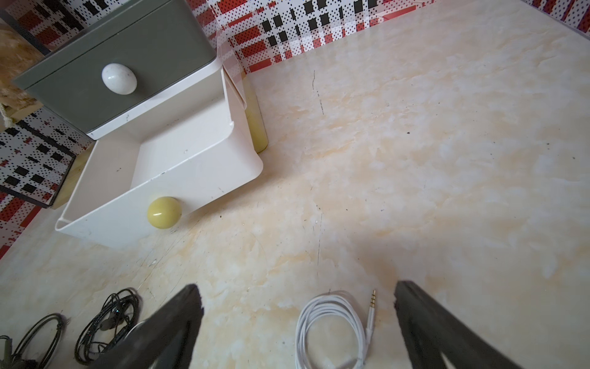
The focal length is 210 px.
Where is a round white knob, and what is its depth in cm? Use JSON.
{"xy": [119, 80], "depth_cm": 21.9}
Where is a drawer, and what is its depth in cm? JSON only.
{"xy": [160, 46], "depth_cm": 22.7}
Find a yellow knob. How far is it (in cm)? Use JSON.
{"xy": [164, 210], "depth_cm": 19.5}
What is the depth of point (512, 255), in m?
0.177
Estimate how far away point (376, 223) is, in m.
0.231
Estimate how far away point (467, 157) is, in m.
0.238
